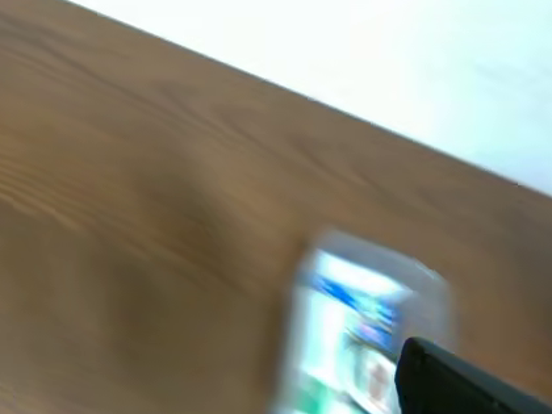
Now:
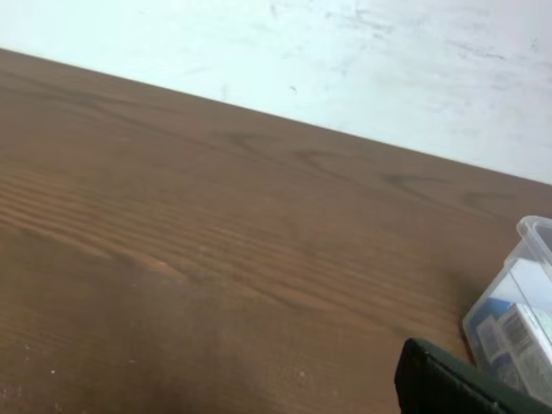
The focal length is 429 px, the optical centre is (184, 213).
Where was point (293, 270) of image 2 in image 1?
[177, 230]
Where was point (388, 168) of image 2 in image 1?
[300, 128]
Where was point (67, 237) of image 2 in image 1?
[10, 195]
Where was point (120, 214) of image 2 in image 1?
[53, 175]
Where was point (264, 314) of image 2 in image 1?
[143, 266]
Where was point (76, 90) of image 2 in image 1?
[32, 24]
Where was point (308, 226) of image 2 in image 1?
[203, 190]
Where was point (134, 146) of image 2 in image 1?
[76, 99]
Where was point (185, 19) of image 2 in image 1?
out of view
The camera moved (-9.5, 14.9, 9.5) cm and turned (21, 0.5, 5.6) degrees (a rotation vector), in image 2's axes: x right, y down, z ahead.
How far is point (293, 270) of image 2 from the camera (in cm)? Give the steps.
Match in image 1: (177, 230)
Lens distortion: small
Without the rotation = (177, 230) rotated by (-21, -0.5, -5.6) degrees = (182, 398)
Parallax in y = 398 − 270 = 128 px
Pixels from centre = 398 − 213 = 185 px
Depth = (focal length × move down − pixels from centre × move ahead) / parallax = (429 × 14.9 − 185 × 9.5) / 128 = (6392.1 − 1757.5) / 128 = 4634.6 / 128 = 36.2 cm
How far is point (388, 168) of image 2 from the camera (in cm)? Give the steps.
Match in image 1: (300, 128)
Lens distortion: small
Without the rotation = (300, 128) rotated by (-21, -0.5, -5.6) degrees = (294, 276)
Parallax in y = 276 − 168 = 108 px
Pixels from centre = 276 − 213 = 63 px
Depth = (focal length × move down − pixels from centre × move ahead) / parallax = (429 × 14.9 − 63 × 9.5) / 108 = (6392.1 − 598.5) / 108 = 5793.6 / 108 = 53.6 cm
